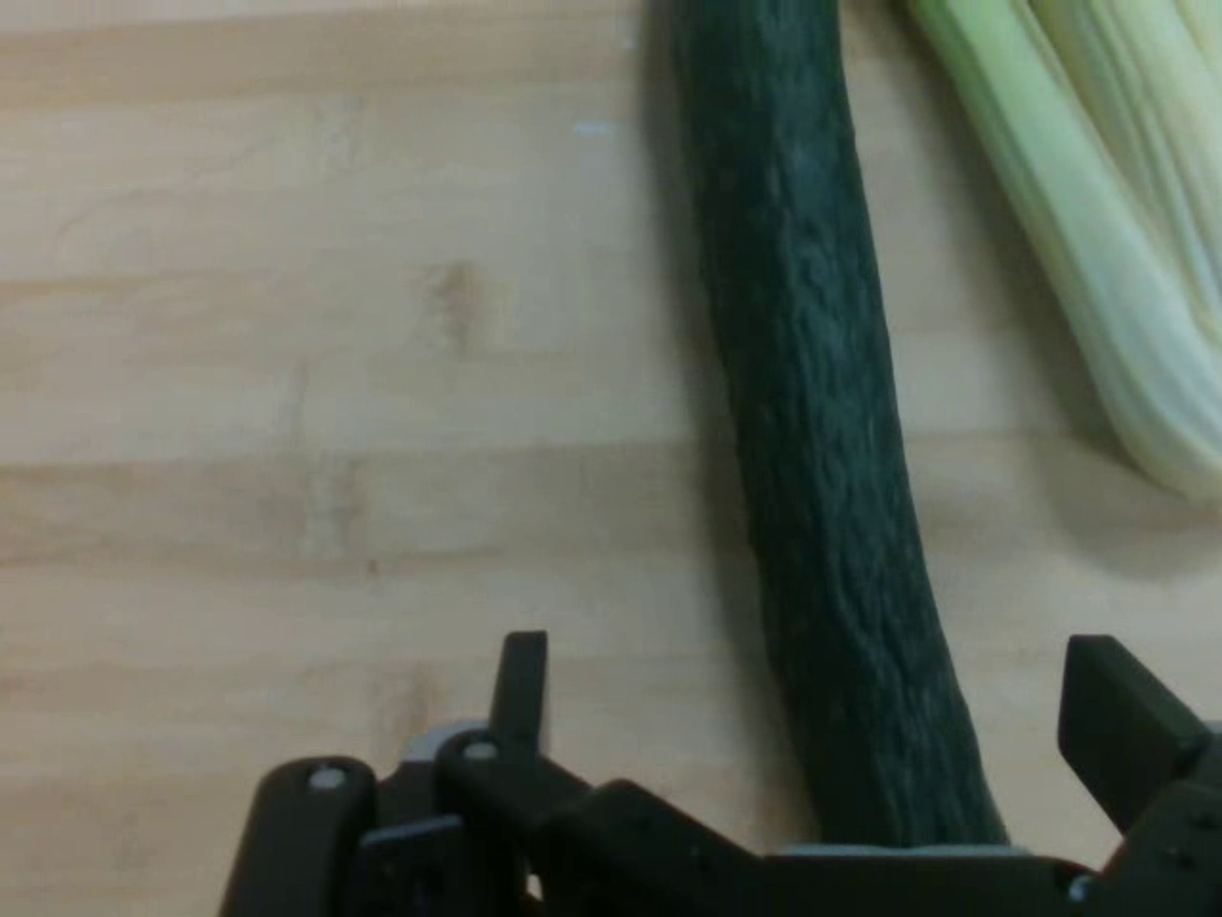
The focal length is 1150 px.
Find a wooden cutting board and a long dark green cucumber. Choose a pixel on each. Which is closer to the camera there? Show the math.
Wooden cutting board: pixel (363, 396), depth ≈ 27.9 cm
Long dark green cucumber: pixel (881, 726), depth ≈ 22.4 cm
Depths: 22.4 < 27.9
Closer: long dark green cucumber
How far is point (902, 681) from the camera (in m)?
0.22
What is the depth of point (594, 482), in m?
0.27
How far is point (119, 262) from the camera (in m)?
0.29
